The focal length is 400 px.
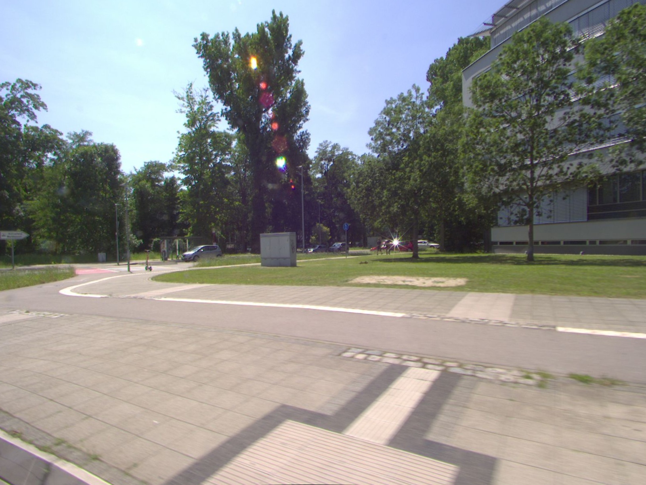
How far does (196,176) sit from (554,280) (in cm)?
4845

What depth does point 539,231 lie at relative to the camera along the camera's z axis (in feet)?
97.2

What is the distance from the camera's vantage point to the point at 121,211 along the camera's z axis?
4369cm

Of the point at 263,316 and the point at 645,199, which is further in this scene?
the point at 645,199

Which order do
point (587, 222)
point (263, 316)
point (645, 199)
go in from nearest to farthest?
point (263, 316) < point (645, 199) < point (587, 222)

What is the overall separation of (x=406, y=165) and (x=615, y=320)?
2202cm

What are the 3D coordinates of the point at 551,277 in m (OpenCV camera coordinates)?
(5.92, 0.88, 10.48)

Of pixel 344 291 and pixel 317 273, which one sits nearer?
pixel 344 291

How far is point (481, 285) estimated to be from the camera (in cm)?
961

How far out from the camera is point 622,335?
501 centimetres

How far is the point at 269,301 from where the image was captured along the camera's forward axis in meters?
8.21

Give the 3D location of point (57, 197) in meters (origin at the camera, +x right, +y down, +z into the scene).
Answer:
(-29.52, -4.76, 43.14)

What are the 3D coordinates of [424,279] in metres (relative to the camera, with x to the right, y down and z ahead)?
(2.83, 0.99, 11.18)

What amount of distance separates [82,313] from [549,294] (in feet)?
30.5

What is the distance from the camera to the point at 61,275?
57.2 ft

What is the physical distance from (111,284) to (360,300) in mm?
9479

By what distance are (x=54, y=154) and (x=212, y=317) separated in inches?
1900

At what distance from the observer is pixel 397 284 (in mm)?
10274

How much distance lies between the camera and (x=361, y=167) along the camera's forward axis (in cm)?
2879

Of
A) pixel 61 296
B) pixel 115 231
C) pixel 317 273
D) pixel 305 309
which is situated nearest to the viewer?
pixel 305 309

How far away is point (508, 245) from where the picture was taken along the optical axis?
32682 millimetres

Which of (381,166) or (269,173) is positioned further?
(269,173)

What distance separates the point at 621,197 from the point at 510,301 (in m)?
22.6
